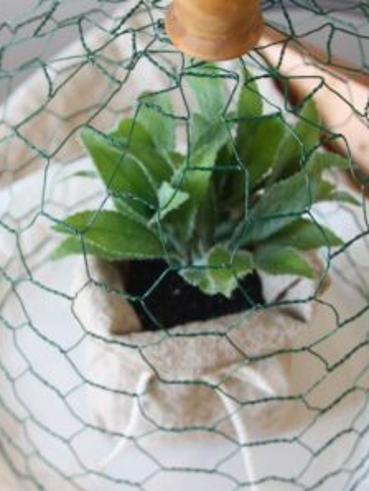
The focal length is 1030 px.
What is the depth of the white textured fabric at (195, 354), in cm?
42.8
